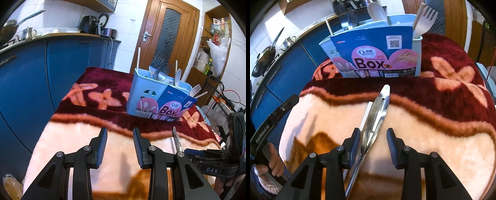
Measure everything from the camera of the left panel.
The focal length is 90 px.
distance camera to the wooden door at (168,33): 98cm.
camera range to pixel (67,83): 66cm.
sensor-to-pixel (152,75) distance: 24cm.
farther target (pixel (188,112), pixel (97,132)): Pixel (188,112).
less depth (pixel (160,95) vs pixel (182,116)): Pixel (160,95).
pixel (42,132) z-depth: 14cm.
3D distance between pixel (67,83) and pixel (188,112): 82cm.
